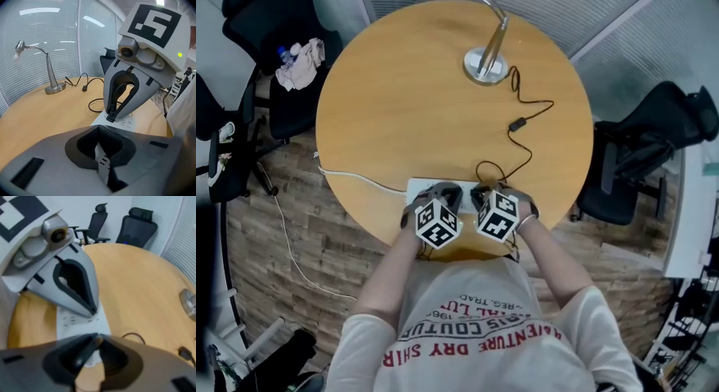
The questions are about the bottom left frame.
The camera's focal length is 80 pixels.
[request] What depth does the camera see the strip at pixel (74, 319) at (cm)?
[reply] 12.7
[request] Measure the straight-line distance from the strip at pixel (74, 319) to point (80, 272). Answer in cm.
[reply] 8.4
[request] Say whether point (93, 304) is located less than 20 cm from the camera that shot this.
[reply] Yep
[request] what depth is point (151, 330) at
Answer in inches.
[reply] 5.9
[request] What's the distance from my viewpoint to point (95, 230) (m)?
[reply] 1.118
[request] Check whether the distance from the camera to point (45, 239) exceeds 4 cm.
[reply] Yep
